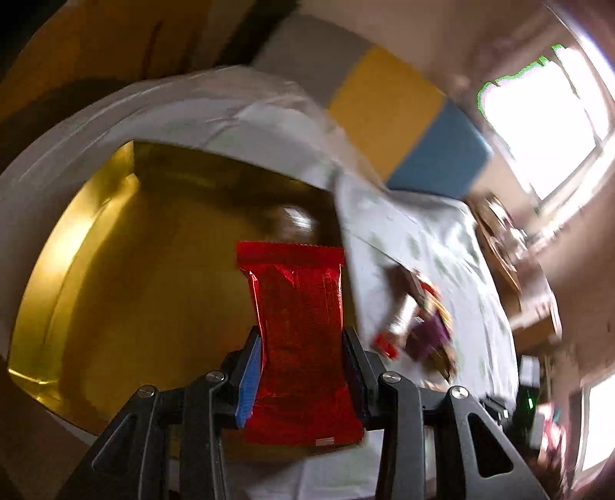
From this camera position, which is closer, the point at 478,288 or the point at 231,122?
the point at 231,122

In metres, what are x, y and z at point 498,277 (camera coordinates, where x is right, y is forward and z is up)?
(1.195, 1.076, -0.051)

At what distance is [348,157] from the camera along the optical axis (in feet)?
2.75

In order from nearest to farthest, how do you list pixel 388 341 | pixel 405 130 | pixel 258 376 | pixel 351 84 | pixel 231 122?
1. pixel 258 376
2. pixel 388 341
3. pixel 231 122
4. pixel 351 84
5. pixel 405 130

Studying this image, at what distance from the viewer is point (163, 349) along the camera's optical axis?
0.16m

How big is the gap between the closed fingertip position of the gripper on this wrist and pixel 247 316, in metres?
0.10

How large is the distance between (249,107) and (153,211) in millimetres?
348

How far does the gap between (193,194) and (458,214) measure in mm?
1085

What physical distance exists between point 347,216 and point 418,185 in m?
0.77

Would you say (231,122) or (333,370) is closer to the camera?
(333,370)

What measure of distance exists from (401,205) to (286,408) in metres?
0.96

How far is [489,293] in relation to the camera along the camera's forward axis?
610mm

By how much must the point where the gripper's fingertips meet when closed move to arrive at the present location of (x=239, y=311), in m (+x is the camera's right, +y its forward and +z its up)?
(-0.057, 0.081, -0.005)

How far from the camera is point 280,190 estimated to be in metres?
0.28

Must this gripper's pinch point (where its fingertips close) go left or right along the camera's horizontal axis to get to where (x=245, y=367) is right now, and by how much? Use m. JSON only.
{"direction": "left", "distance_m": 0.021}

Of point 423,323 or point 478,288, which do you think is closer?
point 423,323

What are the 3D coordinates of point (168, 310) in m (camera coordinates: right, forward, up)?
(-0.116, 0.180, -0.037)

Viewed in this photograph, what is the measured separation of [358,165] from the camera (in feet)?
2.87

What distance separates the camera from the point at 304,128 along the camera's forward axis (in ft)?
1.78

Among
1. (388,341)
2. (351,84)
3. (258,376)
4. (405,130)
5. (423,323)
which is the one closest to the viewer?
(258,376)

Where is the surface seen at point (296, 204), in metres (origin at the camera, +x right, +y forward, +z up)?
(-0.007, 0.288, 0.080)

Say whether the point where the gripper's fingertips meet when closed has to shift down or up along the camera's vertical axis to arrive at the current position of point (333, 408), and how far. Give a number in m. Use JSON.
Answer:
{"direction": "down", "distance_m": 0.032}

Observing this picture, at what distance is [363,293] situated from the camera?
11.86 inches

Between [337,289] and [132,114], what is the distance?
0.45m

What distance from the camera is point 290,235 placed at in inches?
9.62

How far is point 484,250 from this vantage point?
89.4cm

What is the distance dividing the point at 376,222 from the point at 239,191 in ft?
0.82
